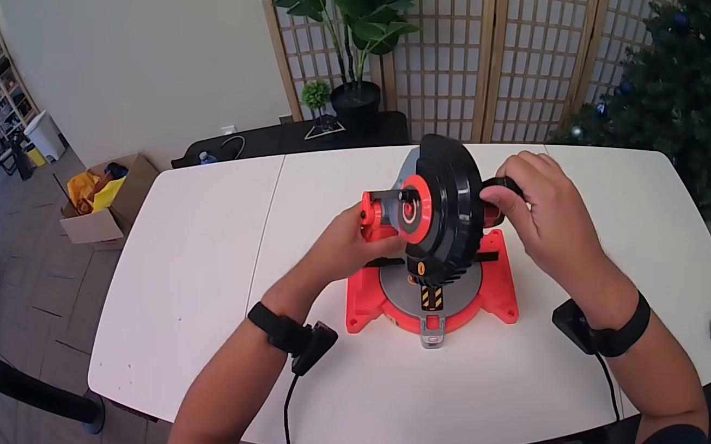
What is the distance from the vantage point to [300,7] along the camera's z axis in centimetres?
80.0

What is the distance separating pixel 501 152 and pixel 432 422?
4.578ft

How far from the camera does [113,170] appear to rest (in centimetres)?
166.8

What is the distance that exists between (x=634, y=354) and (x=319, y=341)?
1.133 feet

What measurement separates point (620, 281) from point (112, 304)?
2.844ft

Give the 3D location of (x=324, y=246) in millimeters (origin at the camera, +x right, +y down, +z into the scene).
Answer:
(-36, 28, 391)

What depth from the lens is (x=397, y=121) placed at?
131.3 cm

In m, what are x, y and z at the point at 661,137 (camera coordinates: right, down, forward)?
(0.849, -0.252, 0.623)

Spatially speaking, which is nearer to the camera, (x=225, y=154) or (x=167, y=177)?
(x=167, y=177)

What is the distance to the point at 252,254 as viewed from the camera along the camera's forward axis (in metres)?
0.608

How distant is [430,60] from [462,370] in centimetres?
108.3

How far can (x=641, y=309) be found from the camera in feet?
0.696

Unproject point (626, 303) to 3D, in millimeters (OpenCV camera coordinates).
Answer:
(228, 71, 209)

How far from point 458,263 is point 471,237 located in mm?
25

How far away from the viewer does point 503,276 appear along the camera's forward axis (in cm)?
45.0

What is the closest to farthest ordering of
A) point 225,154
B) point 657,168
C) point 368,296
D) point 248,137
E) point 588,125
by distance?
point 368,296, point 657,168, point 588,125, point 225,154, point 248,137

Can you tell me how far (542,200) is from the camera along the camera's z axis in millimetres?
230

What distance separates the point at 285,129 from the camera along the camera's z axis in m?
1.398

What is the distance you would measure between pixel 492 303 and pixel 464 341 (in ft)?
0.229

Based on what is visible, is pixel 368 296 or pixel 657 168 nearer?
pixel 368 296

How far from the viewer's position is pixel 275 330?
0.340 meters

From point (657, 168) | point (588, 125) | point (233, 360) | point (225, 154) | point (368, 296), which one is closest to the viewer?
point (233, 360)
